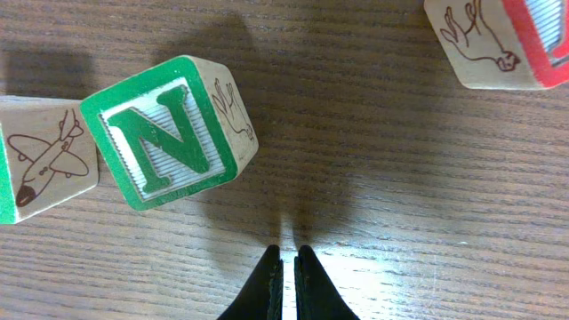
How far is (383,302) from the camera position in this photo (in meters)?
0.107

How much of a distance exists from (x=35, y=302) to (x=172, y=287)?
0.197ft

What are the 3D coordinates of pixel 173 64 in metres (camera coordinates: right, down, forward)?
(-0.024, -0.021, 0.062)

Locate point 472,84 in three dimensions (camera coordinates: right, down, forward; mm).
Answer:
(53, -22, 81)

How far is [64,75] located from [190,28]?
0.046 meters

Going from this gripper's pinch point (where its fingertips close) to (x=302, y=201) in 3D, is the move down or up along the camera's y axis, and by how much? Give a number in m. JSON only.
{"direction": "up", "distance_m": 0.020}

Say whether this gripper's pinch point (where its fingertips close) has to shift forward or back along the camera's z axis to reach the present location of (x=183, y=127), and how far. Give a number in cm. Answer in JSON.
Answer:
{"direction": "back", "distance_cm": 3.1}

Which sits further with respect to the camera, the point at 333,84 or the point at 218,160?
the point at 333,84

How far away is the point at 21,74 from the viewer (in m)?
0.096

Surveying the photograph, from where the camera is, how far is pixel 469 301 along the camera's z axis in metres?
0.104

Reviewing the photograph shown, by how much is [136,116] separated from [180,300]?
8.1 cm

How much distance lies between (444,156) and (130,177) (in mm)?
92

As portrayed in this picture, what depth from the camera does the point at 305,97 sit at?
0.300ft

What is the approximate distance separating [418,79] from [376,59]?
0.014m

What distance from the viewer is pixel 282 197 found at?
100mm

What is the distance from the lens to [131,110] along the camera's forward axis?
0.211 ft

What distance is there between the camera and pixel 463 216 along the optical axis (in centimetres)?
9.7

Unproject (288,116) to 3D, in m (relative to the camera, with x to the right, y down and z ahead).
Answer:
(0.001, -0.014, 0.093)

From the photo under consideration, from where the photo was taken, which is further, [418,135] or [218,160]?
[418,135]

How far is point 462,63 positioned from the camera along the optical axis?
0.080 metres

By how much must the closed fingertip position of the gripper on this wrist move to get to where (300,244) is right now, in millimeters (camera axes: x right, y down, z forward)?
(6, -4, 8)

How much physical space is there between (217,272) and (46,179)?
0.062m

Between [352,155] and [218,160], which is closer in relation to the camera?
[218,160]

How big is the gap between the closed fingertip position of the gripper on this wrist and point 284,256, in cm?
1.0

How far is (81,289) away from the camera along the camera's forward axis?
0.378 feet
